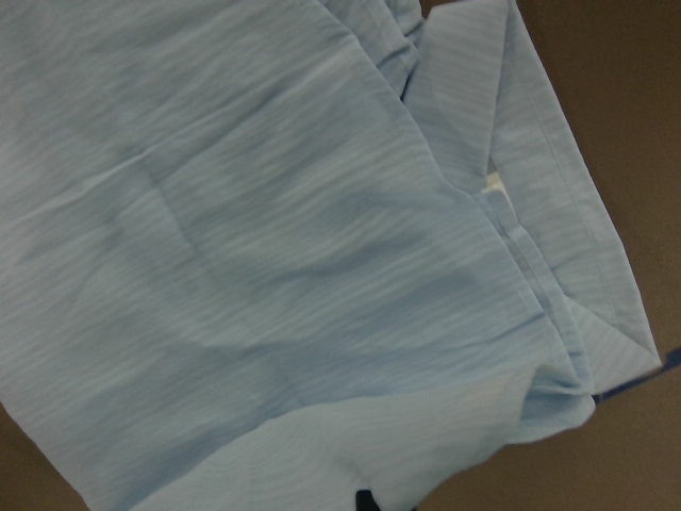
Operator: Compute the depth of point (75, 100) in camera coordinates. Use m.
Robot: 0.27 m
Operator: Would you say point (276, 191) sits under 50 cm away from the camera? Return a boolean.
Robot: true
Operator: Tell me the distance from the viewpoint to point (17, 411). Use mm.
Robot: 334 mm
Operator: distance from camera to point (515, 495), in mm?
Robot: 309 mm
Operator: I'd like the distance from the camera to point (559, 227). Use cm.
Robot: 26 cm
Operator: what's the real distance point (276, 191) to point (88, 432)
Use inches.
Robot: 8 in
